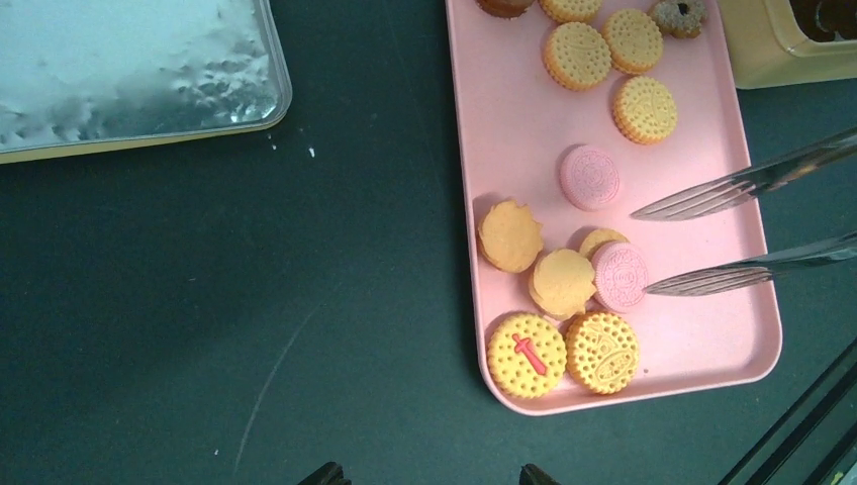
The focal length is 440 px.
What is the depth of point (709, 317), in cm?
29.6
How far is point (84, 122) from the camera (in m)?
0.218
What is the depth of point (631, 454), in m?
0.268
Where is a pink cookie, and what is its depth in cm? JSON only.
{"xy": [620, 276], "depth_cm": 27.1}
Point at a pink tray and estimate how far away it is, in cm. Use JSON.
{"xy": [698, 334], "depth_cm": 29.2}
